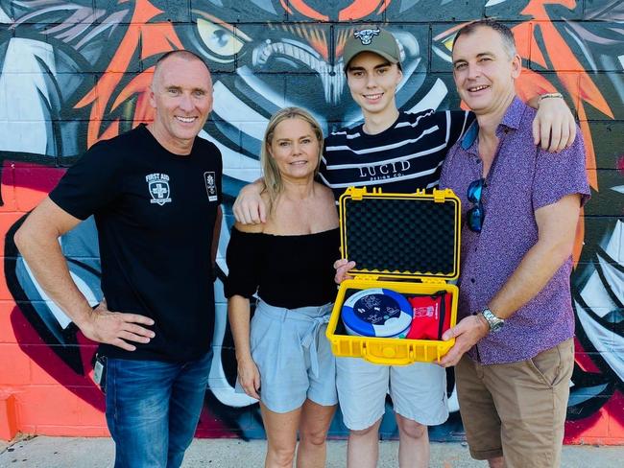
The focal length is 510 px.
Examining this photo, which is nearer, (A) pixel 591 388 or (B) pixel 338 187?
(B) pixel 338 187

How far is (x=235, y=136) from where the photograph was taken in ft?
10.00

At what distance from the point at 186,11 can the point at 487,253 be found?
2186 mm

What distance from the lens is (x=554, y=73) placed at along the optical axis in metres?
2.89

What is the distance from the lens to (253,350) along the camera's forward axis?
2.21 m

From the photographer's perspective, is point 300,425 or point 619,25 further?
point 619,25

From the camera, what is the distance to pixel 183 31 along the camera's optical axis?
2.97 metres

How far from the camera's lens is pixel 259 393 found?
7.28 feet

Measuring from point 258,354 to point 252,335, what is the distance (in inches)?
3.4

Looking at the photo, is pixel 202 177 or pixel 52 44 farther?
pixel 52 44

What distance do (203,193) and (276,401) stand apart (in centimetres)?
92

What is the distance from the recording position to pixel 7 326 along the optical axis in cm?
324

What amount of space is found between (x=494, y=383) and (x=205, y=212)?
136 centimetres

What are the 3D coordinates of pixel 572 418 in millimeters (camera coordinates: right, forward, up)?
(1601, 3141, -1135)

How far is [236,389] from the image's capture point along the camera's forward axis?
10.6 ft

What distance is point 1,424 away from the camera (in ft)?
10.6

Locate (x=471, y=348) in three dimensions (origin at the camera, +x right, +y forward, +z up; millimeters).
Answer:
(659, 2109, -473)

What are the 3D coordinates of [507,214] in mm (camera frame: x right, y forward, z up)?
(722, 1889, 73)

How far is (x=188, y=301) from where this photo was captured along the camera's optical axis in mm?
2080

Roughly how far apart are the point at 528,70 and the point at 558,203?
144cm

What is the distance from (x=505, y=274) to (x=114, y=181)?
150 cm
